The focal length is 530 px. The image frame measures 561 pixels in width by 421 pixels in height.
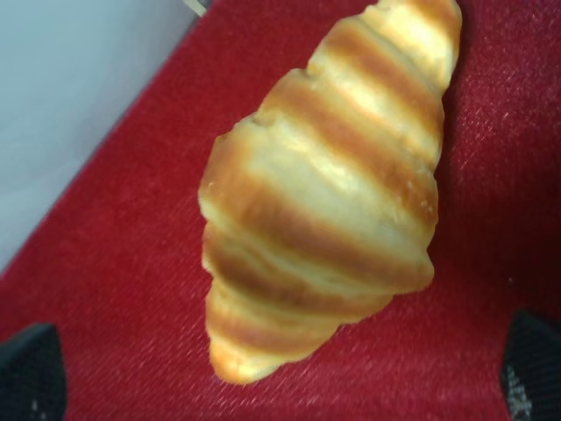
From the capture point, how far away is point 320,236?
0.154 metres

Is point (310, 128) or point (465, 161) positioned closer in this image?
point (310, 128)

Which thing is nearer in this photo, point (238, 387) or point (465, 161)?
point (465, 161)

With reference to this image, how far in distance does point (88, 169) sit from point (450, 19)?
0.156 m

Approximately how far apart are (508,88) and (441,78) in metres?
0.028

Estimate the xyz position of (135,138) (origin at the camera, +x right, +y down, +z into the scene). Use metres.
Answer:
(-0.063, -0.032, 0.224)

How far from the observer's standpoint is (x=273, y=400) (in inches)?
8.35

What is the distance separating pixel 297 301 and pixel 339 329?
0.048 meters

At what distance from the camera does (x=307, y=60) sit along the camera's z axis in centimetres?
20.6

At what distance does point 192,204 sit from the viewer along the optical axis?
218 millimetres

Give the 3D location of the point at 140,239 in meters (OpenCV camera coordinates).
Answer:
(-0.061, 0.011, 0.224)

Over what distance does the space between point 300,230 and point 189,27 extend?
0.112 m

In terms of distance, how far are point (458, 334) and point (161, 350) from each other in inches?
4.70

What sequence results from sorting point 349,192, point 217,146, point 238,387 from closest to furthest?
1. point 349,192
2. point 217,146
3. point 238,387

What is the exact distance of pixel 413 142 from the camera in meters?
0.167

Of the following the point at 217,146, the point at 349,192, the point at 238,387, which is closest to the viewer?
the point at 349,192

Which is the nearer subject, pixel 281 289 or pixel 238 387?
pixel 281 289

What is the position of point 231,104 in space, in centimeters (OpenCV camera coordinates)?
(-2.1, -4.4, 21.4)

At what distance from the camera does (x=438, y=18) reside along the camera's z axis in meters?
0.175

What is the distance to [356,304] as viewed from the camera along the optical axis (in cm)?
16.6

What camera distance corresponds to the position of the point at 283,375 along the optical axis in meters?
0.211

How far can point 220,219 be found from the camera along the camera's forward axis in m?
0.169

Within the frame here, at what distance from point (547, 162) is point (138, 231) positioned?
16.0 cm
